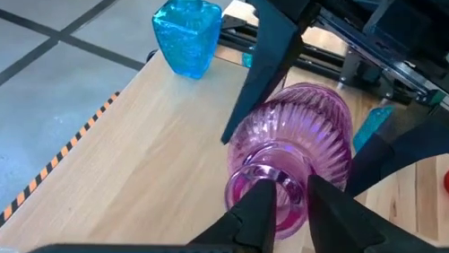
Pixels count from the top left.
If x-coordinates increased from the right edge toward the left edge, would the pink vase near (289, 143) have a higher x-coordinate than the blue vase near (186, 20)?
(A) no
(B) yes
(A)
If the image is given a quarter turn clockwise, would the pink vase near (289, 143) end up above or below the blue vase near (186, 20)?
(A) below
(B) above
(A)
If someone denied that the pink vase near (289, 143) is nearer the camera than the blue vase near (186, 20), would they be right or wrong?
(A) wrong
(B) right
(A)
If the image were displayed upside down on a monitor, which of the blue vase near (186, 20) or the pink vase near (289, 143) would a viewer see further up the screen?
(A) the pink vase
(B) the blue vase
(A)
